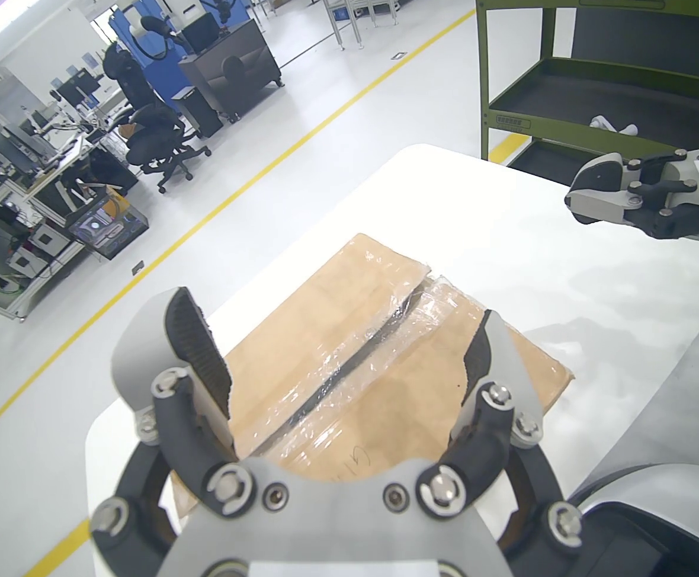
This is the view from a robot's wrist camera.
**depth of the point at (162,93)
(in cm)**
333.5 centimetres.

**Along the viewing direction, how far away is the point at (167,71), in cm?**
320.0 centimetres.

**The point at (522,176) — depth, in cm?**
51.5 centimetres.

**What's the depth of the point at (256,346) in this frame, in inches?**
11.9 inches.

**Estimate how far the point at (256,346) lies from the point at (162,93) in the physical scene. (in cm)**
451.5 centimetres.

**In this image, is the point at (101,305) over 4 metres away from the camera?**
No.

